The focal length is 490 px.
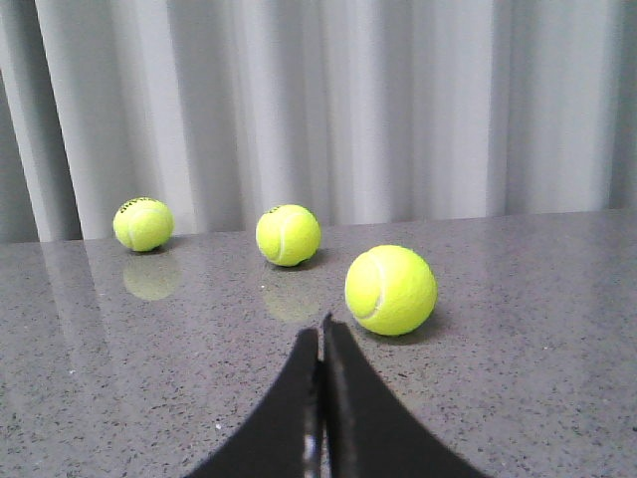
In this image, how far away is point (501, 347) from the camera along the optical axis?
338mm

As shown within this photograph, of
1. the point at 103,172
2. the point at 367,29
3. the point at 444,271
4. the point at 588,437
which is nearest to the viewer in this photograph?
the point at 588,437

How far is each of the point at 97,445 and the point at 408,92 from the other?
0.546 m

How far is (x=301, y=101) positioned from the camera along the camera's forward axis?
652 millimetres

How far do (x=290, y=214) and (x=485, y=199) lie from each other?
0.987 ft

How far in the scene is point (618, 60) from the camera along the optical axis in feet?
2.001

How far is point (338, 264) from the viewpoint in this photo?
0.518 m

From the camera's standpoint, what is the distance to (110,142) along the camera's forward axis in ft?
2.198

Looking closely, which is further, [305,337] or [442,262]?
[442,262]

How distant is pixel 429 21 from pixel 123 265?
1.576 ft

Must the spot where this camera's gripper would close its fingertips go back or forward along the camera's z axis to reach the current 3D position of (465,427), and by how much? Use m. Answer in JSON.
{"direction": "forward", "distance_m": 0.146}

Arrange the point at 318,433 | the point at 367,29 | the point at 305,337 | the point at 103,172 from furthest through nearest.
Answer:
the point at 103,172 → the point at 367,29 → the point at 305,337 → the point at 318,433

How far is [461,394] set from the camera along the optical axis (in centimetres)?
29.0

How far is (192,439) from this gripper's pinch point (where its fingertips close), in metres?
0.187

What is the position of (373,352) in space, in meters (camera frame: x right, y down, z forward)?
(0.041, 0.087, 0.342)

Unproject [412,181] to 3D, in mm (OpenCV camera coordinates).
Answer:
(137, -65, 693)

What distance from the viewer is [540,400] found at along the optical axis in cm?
28.0

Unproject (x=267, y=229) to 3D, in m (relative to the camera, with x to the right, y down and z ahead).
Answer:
(-0.049, 0.002, 0.498)

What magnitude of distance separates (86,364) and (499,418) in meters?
0.278

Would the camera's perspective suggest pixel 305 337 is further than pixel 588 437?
No

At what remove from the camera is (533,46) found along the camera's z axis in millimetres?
634

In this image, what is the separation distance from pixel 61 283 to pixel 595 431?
0.495m

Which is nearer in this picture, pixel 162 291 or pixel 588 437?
pixel 588 437

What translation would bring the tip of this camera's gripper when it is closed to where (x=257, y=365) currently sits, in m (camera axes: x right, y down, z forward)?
(-0.043, 0.063, 0.219)

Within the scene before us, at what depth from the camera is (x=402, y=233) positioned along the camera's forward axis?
2.005 ft

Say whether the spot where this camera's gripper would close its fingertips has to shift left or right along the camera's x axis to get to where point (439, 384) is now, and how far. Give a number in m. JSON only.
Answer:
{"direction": "right", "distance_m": 0.073}

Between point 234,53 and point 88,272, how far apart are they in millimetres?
326
